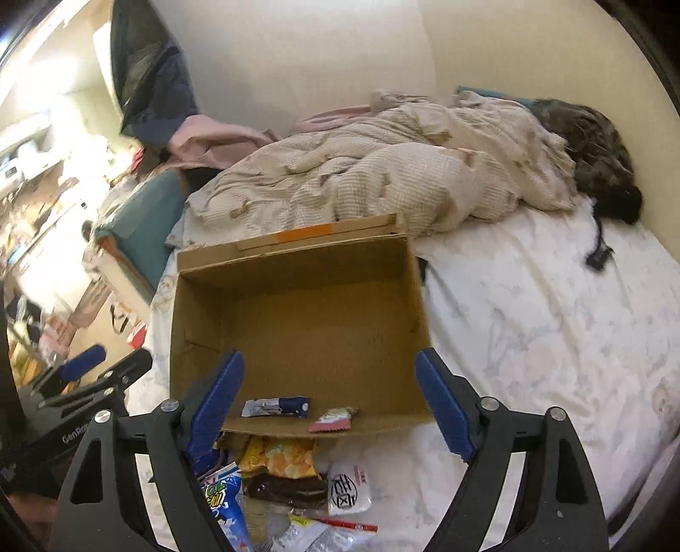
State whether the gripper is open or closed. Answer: The gripper is open.
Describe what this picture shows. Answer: A gripper with blue pads is held over a bed where a cardboard container with two small packets inside sits beside several other packets and a rumpled blanket.
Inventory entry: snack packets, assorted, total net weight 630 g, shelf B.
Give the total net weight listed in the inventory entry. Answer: 630 g
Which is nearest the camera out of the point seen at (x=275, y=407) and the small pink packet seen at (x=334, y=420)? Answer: small pink packet
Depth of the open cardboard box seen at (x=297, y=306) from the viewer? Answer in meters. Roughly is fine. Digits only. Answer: 0.36
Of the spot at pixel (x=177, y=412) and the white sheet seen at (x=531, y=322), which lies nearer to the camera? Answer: spot at pixel (x=177, y=412)
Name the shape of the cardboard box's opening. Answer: The opening is roughly rectangular.
